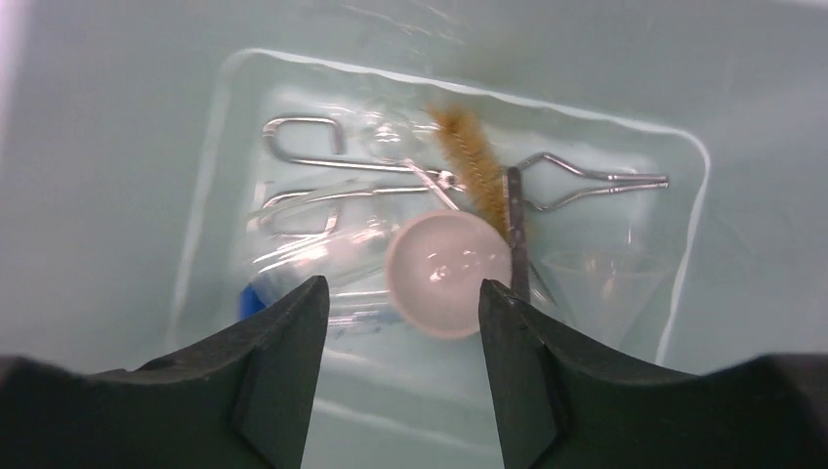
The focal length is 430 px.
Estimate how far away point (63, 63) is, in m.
0.28
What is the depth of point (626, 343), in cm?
25.0
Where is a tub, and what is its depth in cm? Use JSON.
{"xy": [88, 117], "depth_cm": 28.0}
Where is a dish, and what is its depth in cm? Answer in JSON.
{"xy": [444, 272], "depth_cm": 25.9}
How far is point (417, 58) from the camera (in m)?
0.26
